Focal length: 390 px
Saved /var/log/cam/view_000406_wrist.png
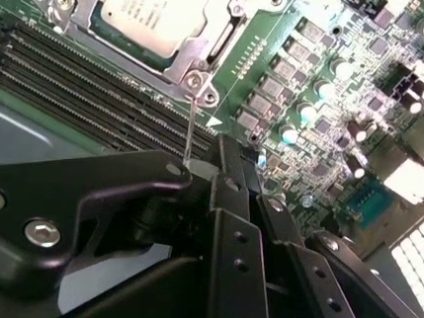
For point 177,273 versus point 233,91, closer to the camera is point 177,273.
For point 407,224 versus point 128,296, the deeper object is point 407,224.
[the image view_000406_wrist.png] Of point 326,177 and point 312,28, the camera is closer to point 312,28.
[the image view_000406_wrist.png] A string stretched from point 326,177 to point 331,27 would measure 8.2cm.
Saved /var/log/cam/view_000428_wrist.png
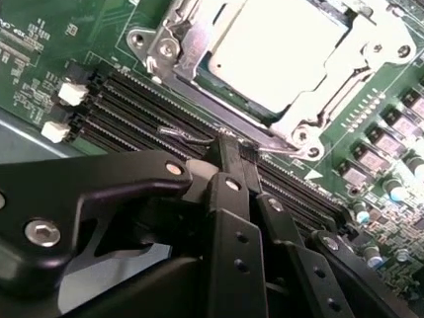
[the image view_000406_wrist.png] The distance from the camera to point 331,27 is 18.8cm.
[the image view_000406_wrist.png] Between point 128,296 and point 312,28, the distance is 15.3cm.
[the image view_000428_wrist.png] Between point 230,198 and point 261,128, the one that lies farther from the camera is point 261,128.
